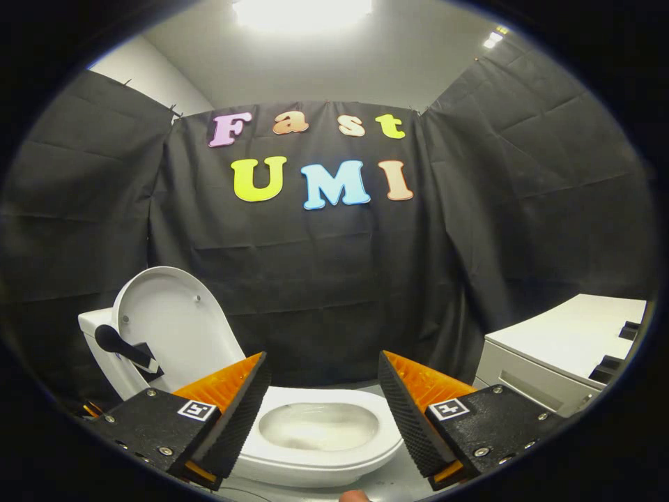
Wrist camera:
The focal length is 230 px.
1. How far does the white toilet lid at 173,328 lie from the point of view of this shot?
Seen from the camera, the white toilet lid at 173,328 lies at a depth of 0.37 meters.
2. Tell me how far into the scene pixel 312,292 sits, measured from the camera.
The photo places pixel 312,292 at a depth of 1.15 meters.
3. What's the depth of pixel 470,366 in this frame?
From where the picture was taken, pixel 470,366 is about 0.86 meters away.
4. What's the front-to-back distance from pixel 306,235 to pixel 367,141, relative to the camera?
The distance from the camera to pixel 367,141 exceeds that to pixel 306,235 by 0.21 meters.
